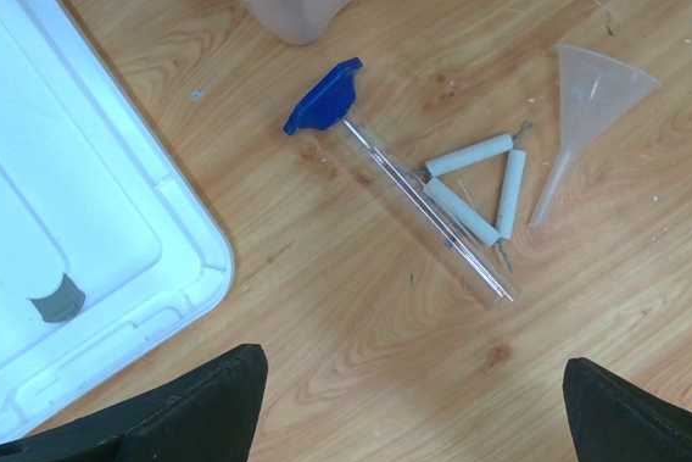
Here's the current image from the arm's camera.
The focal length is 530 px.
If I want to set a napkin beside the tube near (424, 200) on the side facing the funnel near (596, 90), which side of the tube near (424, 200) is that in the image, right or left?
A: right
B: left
A: right

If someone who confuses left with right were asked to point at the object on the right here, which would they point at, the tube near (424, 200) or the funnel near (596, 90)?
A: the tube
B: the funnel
A: the tube

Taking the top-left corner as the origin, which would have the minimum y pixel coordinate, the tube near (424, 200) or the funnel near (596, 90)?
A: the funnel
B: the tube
A: the funnel

